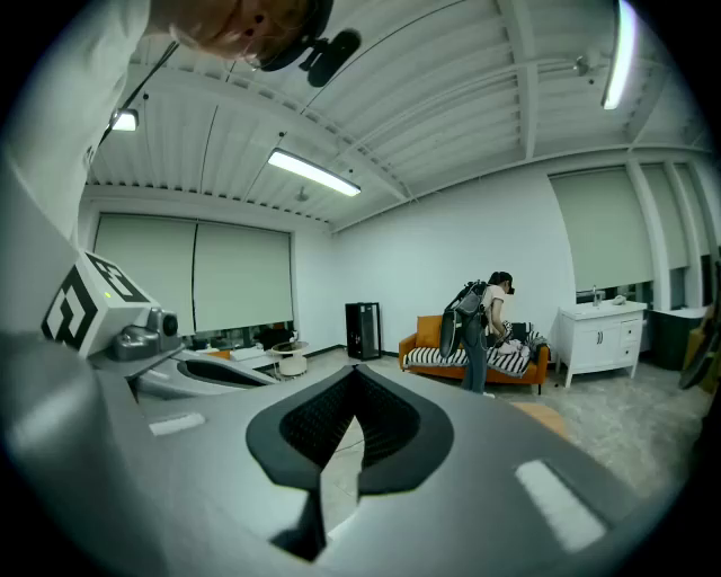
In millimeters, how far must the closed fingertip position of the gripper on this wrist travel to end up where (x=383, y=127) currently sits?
2106

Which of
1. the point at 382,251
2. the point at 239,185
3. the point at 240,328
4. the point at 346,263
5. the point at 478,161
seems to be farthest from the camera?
the point at 346,263

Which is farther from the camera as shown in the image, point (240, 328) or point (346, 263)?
point (346, 263)

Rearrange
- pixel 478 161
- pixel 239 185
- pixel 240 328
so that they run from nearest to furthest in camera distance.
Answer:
pixel 478 161 < pixel 239 185 < pixel 240 328

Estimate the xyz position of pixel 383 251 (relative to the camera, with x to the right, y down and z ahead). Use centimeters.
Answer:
(49.5, -61.0, 320.5)

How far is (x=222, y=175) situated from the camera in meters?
1.816

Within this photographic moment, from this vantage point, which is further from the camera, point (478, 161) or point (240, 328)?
point (240, 328)

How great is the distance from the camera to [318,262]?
361.3 cm

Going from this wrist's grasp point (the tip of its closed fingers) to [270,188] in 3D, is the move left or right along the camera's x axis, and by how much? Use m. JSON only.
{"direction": "left", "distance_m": 1.362}

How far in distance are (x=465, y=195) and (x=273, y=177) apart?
292.8cm

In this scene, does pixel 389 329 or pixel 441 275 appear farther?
pixel 389 329

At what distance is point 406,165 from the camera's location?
1980 mm

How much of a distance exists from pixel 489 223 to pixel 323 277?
124.84 inches

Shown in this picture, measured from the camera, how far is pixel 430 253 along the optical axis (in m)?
2.599

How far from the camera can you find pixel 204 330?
206.2 centimetres

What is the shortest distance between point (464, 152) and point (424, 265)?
172.0 centimetres

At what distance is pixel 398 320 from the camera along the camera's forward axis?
2871 mm

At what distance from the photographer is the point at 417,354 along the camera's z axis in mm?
1913

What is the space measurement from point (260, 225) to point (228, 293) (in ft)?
4.392

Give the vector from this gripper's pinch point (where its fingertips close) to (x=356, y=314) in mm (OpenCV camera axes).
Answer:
(-13, 503, 2900)

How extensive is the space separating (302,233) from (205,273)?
6.483 feet

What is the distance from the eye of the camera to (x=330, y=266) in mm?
3830

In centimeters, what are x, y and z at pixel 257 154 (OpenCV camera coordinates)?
(-124.0, -159.6, 163.6)

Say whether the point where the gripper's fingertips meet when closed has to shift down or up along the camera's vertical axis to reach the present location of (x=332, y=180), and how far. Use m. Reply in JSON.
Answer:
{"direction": "up", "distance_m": 1.318}

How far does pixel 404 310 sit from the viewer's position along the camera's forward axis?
281.4 centimetres

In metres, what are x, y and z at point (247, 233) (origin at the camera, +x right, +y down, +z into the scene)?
(-2.011, -0.911, 2.738)

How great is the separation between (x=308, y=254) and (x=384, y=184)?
81.92 inches
